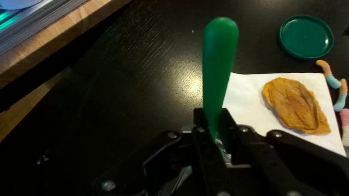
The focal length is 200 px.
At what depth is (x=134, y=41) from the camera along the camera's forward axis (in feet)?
1.18

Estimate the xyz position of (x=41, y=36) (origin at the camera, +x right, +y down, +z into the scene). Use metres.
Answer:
(-0.261, -0.121, 0.386)

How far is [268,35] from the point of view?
0.35 metres

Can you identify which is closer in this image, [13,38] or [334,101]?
[334,101]

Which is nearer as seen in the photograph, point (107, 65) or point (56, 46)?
point (107, 65)

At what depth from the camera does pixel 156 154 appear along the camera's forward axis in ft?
0.34

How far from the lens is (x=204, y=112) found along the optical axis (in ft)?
0.51

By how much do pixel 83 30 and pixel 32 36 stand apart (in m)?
0.09

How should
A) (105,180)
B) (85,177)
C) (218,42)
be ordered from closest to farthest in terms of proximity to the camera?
1. (105,180)
2. (218,42)
3. (85,177)

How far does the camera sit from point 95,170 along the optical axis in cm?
28.6

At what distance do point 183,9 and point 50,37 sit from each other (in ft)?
0.86

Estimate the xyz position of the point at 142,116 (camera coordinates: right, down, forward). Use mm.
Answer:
(-52, 26, 310)

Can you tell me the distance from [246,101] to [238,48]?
9.7 cm

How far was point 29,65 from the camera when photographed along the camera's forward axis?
390 millimetres

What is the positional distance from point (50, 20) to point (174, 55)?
0.26m

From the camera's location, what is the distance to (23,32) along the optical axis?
1.266ft

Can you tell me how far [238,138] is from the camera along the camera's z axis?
12.1 centimetres
